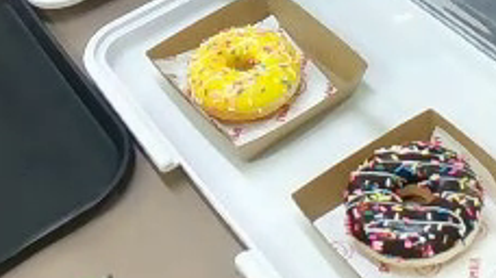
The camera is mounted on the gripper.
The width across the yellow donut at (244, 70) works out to 9 cm.
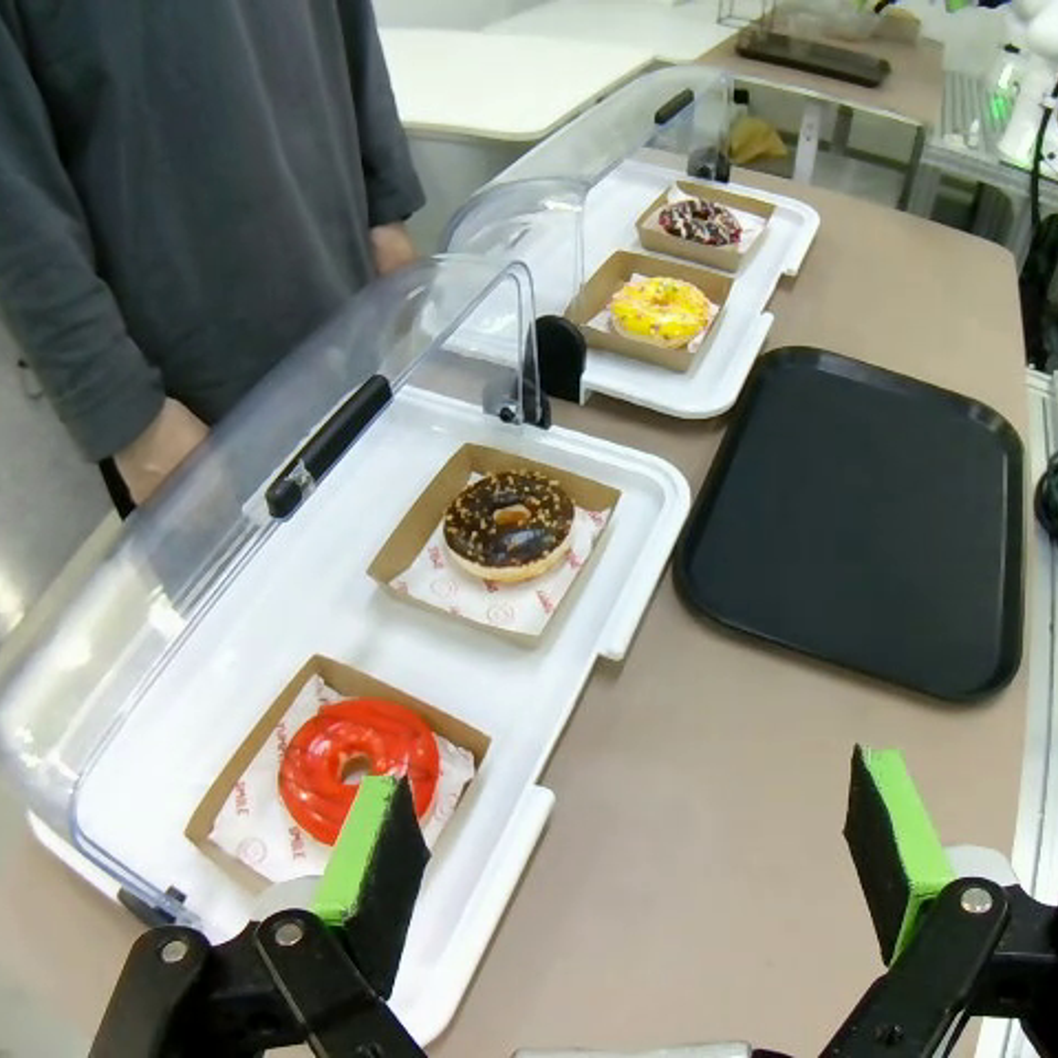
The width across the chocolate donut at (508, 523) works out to 9 cm.
